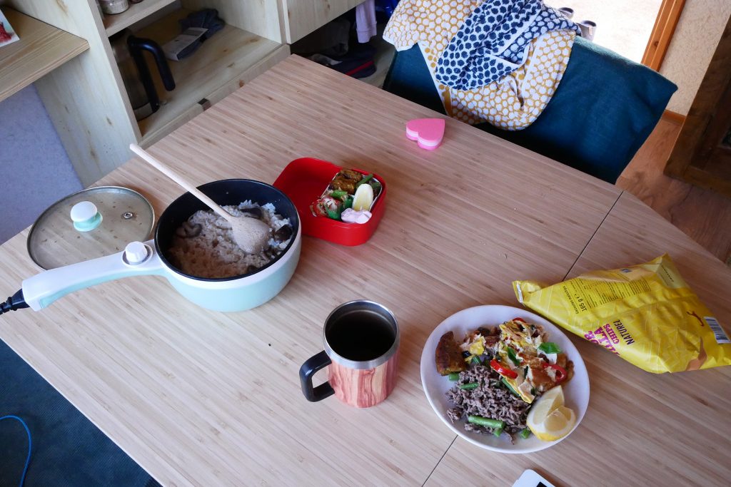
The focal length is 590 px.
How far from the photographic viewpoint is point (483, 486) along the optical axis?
75cm

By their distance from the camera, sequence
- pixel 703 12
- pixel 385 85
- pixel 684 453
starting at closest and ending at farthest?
pixel 684 453, pixel 385 85, pixel 703 12

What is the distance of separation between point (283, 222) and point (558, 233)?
1.58 ft

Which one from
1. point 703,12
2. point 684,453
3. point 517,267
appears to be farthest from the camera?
point 703,12

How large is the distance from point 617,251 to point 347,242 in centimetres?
47

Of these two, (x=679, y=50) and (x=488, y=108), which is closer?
(x=488, y=108)

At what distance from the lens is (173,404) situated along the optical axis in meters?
0.83

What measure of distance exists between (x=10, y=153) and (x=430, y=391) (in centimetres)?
163

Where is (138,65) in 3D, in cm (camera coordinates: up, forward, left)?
(50, 163, 63)

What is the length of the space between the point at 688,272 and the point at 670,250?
0.05 metres

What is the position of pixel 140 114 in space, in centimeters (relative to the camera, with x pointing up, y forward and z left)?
(38, 172, 66)

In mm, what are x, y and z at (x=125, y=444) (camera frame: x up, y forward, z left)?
(-271, 789, 322)

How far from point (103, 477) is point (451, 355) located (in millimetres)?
1128

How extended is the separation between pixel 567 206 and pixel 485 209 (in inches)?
6.0

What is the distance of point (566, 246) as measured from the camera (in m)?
1.02

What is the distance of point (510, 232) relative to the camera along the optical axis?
104 centimetres

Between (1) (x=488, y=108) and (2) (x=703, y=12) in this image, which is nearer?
(1) (x=488, y=108)

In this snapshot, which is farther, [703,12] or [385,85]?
[703,12]

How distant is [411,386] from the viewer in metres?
0.85

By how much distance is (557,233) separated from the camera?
104cm

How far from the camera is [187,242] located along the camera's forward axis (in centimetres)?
92

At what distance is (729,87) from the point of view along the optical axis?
205cm

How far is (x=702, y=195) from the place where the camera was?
91.2 inches
